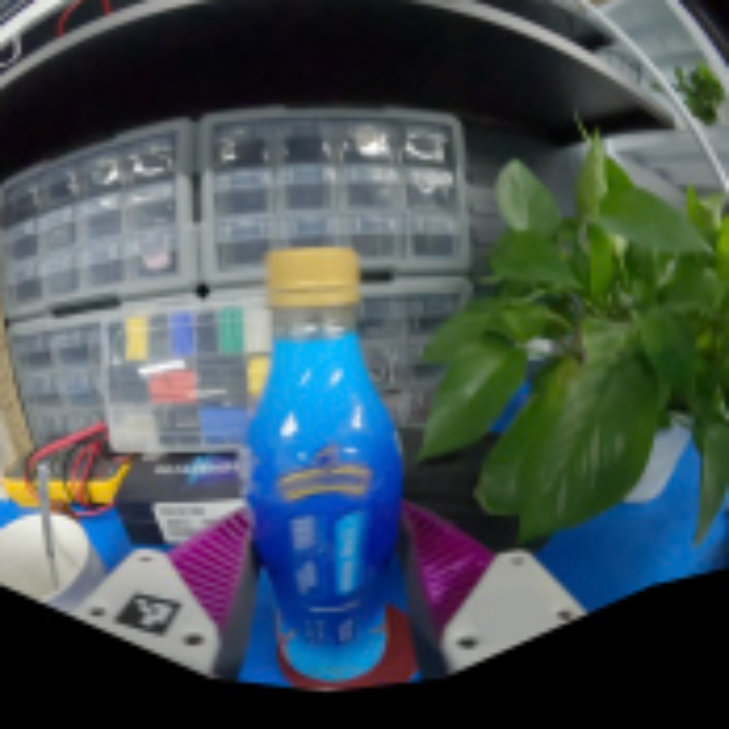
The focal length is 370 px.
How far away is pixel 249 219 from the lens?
321 mm

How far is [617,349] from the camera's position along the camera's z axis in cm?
15.5

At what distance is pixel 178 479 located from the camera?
0.875 ft

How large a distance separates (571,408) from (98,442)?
16.11 inches

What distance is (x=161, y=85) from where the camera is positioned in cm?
25.2

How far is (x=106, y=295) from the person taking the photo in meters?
0.305

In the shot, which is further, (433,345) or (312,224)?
(312,224)

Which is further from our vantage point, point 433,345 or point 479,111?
point 479,111

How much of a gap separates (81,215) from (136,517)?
30.9 centimetres

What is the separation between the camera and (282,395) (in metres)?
0.104

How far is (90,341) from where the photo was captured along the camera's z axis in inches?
12.26

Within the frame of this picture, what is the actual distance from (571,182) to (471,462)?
0.575 meters

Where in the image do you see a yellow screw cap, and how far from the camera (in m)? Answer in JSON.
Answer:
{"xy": [312, 278], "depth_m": 0.101}

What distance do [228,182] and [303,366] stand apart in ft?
0.955

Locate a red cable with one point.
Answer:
(81, 488)

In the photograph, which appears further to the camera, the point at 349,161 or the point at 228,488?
the point at 349,161

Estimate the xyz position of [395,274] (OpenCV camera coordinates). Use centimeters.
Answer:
(3.3, -9.2, 36.9)

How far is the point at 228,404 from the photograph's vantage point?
0.302m

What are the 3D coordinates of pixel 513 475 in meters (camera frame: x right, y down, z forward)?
(0.081, 0.059, 0.178)
